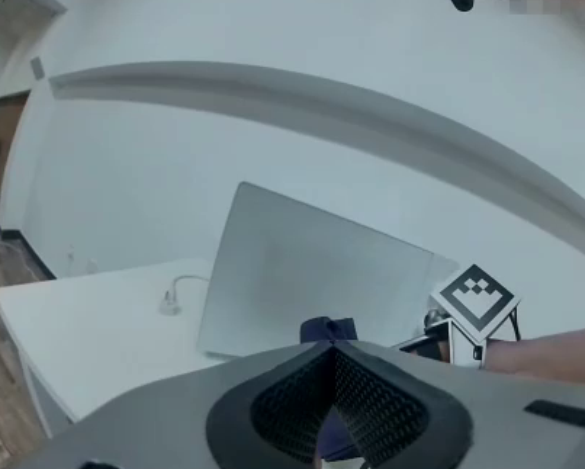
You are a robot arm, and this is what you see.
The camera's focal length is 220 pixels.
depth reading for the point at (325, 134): 33.0 in
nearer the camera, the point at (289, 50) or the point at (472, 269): the point at (472, 269)
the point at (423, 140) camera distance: 29.2 in
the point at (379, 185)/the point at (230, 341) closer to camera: the point at (230, 341)
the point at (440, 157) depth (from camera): 28.7 in
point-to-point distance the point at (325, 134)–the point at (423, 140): 15.8 in
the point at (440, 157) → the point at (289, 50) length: 28.9 in
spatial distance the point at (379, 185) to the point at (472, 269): 26.8 in
